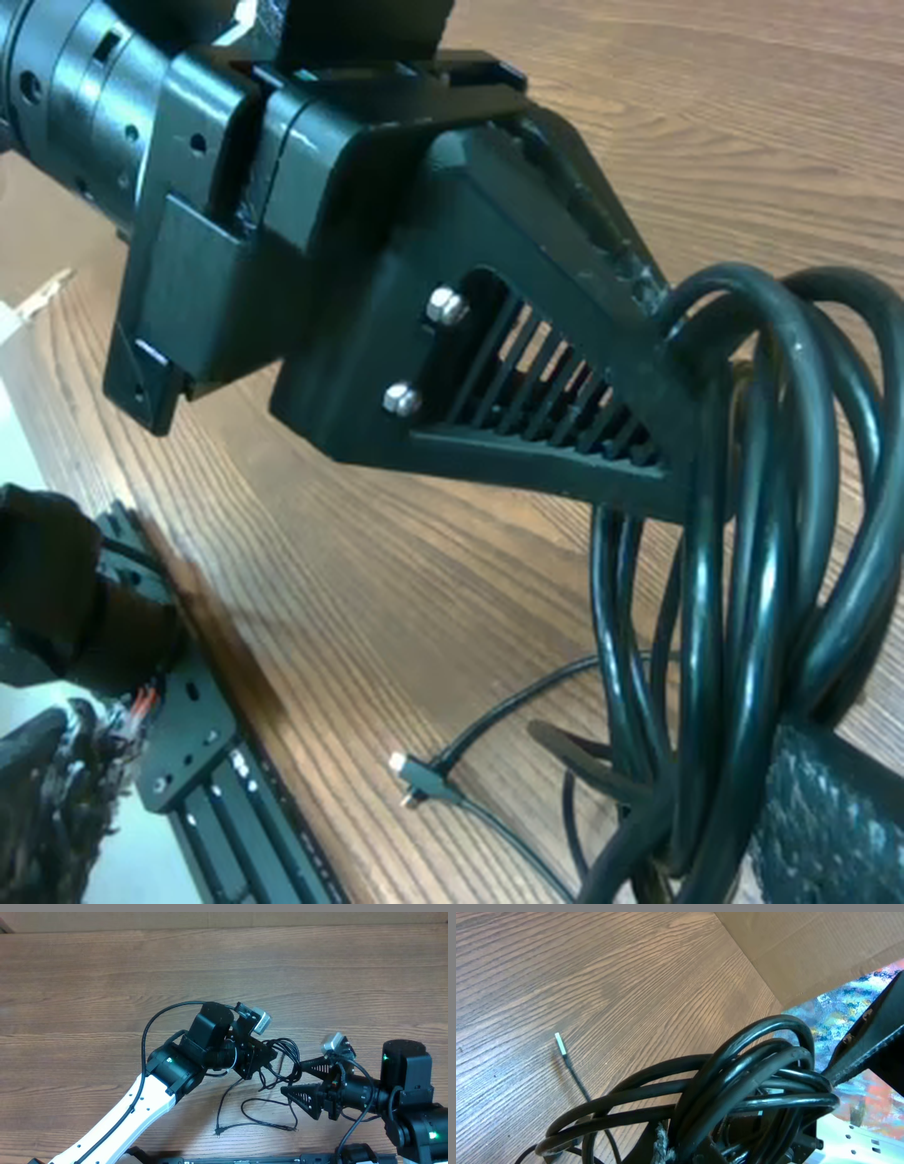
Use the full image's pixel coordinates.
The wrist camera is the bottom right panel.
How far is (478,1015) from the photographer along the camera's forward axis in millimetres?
268

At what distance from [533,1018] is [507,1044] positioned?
0.151ft

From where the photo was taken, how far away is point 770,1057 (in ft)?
0.286

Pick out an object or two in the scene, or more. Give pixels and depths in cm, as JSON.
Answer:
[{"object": "silver plug", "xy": [560, 1043], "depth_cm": 31.4}]

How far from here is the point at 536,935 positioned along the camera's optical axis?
34.6 centimetres

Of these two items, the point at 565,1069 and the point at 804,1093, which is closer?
the point at 804,1093

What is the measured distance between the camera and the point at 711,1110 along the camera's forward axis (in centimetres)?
7.7

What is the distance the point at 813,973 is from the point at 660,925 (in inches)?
19.20

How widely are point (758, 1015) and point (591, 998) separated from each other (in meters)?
0.486

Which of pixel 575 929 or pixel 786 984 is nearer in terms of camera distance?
pixel 575 929

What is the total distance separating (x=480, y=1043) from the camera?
0.261 metres

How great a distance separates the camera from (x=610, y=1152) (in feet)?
1.000

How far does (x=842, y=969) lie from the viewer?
0.654m

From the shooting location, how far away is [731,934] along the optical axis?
29.35 inches

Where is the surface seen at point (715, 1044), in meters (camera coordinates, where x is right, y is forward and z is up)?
(0.078, 0.513, -0.012)

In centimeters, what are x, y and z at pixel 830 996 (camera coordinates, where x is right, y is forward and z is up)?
(47.9, 72.4, 13.5)

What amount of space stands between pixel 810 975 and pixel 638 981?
22.05 inches

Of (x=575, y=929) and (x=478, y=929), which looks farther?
(x=575, y=929)
